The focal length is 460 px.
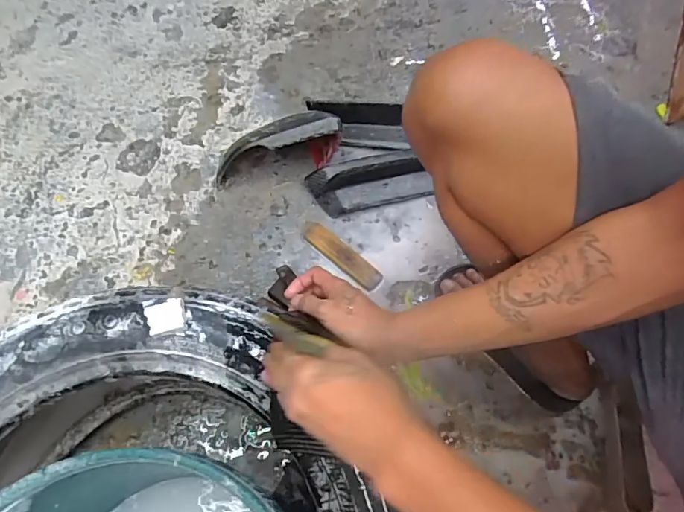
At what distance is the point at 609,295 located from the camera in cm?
35.0

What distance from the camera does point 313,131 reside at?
0.76m

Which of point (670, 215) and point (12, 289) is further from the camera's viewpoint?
point (12, 289)

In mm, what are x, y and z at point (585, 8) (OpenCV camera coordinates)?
(548, -558, 1036)

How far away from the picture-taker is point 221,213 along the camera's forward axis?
32.91 inches

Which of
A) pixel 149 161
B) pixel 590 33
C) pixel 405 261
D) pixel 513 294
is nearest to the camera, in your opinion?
pixel 513 294

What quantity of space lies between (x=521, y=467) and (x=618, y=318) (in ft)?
1.23

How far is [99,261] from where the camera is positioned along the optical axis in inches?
31.40

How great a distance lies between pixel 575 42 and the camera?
99.1 centimetres

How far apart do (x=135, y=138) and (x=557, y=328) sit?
0.85 metres

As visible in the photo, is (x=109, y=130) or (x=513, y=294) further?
(x=109, y=130)

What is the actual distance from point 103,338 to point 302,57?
74.3cm

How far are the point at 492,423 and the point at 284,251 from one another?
42.5cm

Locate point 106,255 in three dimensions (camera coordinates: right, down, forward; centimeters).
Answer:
(-41.2, -0.1, 80.3)

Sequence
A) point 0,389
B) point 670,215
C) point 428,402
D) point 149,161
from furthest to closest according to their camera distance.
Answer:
point 149,161 → point 428,402 → point 0,389 → point 670,215

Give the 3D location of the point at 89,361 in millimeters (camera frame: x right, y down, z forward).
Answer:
(-273, 114, 498)

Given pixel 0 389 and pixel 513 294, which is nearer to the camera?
pixel 513 294

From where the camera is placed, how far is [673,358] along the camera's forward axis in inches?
15.75

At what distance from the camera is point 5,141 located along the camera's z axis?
94.1cm

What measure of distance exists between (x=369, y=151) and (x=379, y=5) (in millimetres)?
400

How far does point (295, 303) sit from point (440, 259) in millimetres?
337

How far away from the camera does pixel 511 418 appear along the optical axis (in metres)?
0.67

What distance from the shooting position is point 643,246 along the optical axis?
334mm
